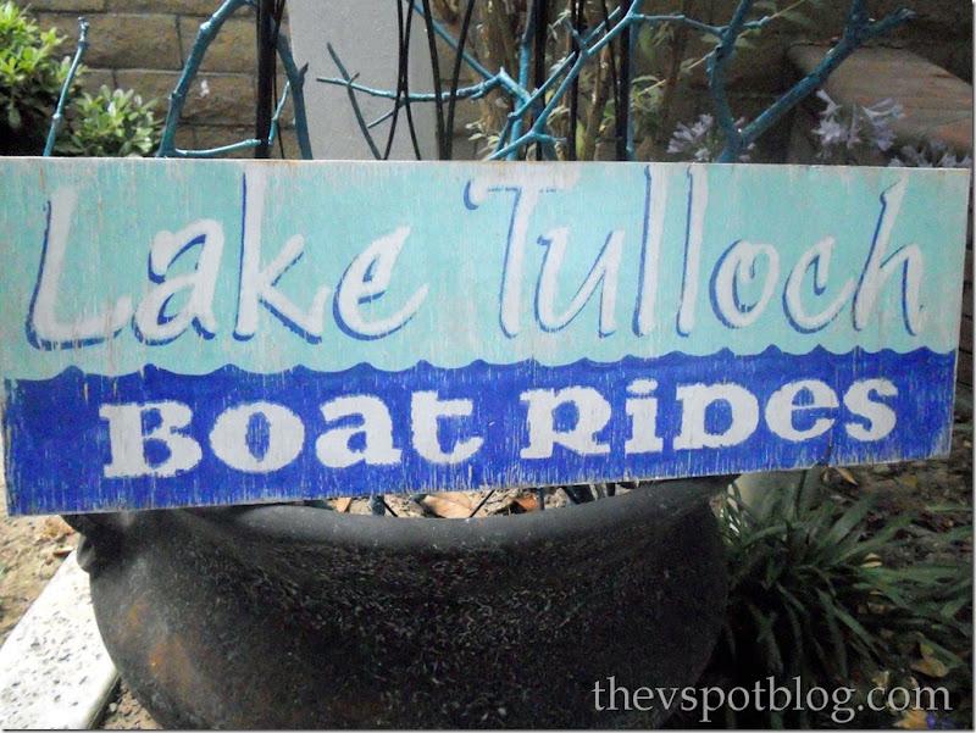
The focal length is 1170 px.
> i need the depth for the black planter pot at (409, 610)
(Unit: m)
Around 0.747m.
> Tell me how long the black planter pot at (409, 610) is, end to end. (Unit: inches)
16.1in or so.
